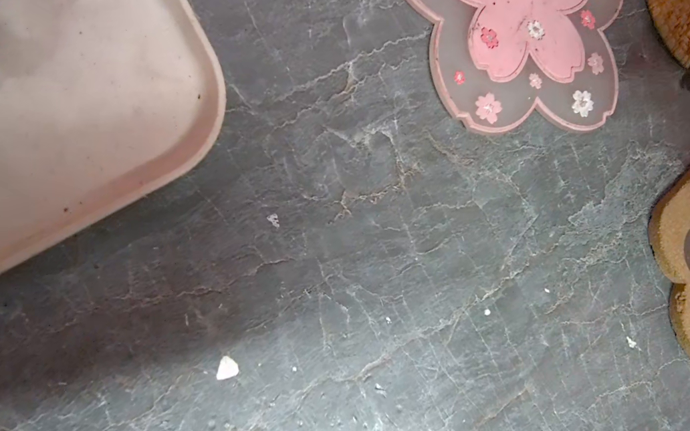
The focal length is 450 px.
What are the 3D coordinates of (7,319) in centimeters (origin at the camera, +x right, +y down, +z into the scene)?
(-11.9, 3.4, 15.3)

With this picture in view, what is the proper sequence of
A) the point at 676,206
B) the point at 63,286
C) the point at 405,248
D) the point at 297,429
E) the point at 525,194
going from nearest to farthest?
1. the point at 63,286
2. the point at 297,429
3. the point at 405,248
4. the point at 525,194
5. the point at 676,206

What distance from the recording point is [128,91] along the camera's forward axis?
173 millimetres

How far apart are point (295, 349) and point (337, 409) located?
0.031 m

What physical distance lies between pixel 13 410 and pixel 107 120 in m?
0.102

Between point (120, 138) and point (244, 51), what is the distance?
0.206 ft

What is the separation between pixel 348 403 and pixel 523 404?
92 mm

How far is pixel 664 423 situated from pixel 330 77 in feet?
0.827

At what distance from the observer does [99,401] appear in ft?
0.523

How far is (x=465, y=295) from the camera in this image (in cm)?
22.0

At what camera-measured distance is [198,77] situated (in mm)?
182

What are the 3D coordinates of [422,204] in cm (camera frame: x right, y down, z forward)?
(3.6, -0.5, 21.8)

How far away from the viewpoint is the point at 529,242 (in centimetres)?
23.7

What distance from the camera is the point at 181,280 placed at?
17.5 centimetres

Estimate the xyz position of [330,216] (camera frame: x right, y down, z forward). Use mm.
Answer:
(-7, 1, 200)

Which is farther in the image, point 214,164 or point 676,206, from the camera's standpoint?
point 676,206

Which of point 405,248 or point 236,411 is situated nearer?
point 236,411

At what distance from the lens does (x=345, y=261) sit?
0.200 meters

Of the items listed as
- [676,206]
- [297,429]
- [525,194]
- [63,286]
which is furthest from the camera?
[676,206]

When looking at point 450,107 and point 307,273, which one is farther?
point 450,107

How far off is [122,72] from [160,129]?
0.97 inches

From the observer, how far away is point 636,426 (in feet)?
0.813

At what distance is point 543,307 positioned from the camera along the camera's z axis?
23.5cm
